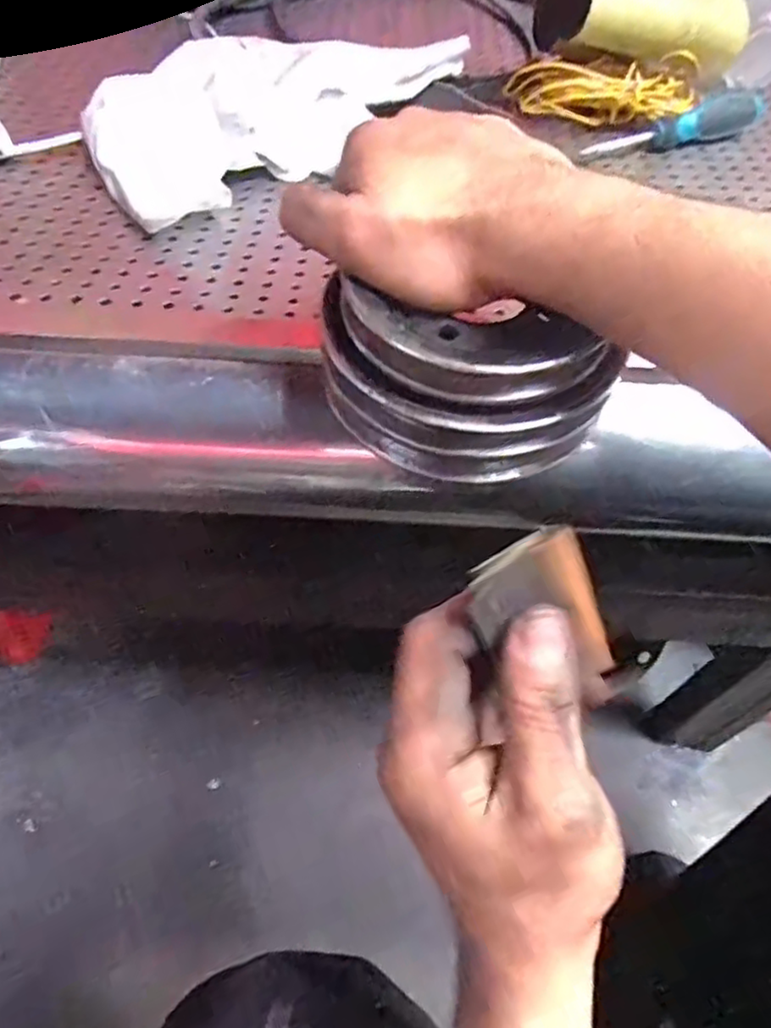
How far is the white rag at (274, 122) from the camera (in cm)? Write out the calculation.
Opposite edges: (92, 163), (467, 36)
True size ~ 28.4 cm
Size in pixels = sqrt((467 - 92)**2 + (163 - 36)**2) = 396 px
Focal length ~ 650 px
Depth = focal length * true size / size in pixels = 650 * 28.4 / 396 = 46.6 cm
